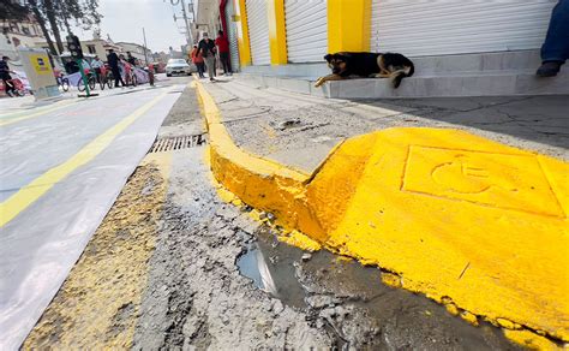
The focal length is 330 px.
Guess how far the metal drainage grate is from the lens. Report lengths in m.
2.35
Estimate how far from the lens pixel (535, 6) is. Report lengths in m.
2.56
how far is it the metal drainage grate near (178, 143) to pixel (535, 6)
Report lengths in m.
2.94
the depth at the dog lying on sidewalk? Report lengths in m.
2.91
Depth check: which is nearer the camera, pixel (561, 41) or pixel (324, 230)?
pixel (324, 230)
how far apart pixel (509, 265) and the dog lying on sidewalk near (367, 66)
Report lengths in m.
2.28
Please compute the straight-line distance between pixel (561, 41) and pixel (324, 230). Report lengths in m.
2.34
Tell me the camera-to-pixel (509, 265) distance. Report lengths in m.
1.00
